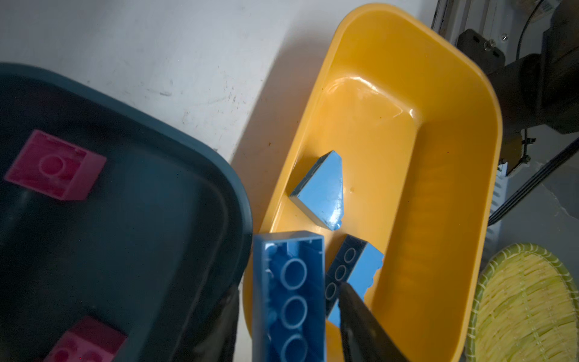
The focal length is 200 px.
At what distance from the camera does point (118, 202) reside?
152 millimetres

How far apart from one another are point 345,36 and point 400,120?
115 mm

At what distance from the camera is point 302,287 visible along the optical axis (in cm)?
9.2

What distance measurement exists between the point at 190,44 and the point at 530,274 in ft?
1.38

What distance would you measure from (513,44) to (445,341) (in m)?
0.37

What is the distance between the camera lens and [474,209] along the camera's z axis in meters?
0.17

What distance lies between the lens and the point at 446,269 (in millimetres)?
166

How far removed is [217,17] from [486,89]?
9.52 inches

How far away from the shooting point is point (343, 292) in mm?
88

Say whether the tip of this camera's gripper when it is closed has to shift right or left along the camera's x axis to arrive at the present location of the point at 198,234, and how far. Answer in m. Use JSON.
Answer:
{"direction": "left", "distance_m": 0.072}

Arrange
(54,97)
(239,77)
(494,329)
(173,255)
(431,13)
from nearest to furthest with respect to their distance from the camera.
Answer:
(54,97), (173,255), (239,77), (494,329), (431,13)

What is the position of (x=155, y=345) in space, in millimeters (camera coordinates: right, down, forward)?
(-98, 116, 150)

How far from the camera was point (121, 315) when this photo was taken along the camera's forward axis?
0.15 metres

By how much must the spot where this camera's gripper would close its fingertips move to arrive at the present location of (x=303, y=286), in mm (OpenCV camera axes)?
(8, -4, -2)

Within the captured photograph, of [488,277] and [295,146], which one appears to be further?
[488,277]

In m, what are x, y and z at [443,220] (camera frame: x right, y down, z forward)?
(0.138, 0.037, 0.182)

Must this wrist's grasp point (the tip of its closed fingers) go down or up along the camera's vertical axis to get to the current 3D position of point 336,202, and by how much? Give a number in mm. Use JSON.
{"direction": "up", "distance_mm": 31}

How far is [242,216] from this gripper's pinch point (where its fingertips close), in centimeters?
4.3

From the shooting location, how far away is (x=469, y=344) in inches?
7.64

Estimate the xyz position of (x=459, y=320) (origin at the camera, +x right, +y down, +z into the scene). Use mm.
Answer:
(123, 98, 147)

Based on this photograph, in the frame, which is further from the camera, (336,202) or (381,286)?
(381,286)

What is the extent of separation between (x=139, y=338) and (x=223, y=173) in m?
0.14

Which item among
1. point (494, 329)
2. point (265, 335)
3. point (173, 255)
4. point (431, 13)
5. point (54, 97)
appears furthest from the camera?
point (431, 13)

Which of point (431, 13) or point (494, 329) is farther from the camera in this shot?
point (431, 13)

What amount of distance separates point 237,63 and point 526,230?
384mm

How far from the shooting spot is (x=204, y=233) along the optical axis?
0.16m

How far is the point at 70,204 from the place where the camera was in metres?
0.14
